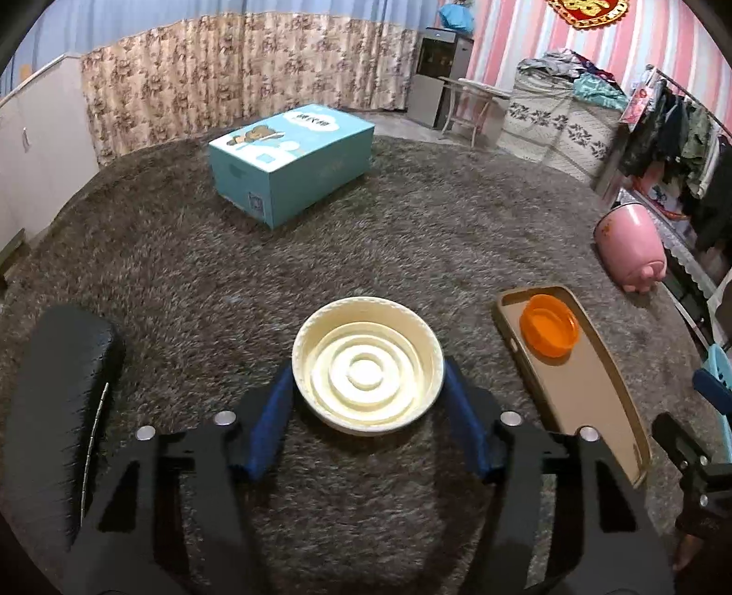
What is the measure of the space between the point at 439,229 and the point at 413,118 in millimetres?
2746

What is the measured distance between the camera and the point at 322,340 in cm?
12.1

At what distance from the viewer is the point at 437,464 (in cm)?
9.9

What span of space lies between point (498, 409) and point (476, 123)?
265.9 cm

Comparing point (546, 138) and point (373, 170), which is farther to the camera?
point (546, 138)

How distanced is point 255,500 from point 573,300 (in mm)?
214

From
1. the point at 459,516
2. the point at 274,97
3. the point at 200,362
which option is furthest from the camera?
the point at 274,97

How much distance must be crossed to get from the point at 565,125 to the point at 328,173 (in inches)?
77.07

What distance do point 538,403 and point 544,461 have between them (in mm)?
67

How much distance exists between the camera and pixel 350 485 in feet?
0.296

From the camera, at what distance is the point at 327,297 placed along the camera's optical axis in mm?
147

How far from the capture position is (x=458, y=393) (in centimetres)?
9.1

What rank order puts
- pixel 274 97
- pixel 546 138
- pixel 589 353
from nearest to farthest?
1. pixel 589 353
2. pixel 546 138
3. pixel 274 97

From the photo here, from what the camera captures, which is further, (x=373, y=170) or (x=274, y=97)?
(x=274, y=97)

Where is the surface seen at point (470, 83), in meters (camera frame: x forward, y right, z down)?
(1.710, 0.838, -1.714)

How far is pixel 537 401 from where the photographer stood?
11.8 cm

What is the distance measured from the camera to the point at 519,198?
0.248 m

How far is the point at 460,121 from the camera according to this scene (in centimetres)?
206.1

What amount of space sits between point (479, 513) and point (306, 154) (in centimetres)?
20.6

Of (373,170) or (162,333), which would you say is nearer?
(162,333)

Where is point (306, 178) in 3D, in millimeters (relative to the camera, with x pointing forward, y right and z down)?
(171, -39, -76)

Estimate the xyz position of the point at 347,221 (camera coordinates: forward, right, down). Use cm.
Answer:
(18.8, -1.2, -5.1)

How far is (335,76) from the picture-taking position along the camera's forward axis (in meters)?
1.878
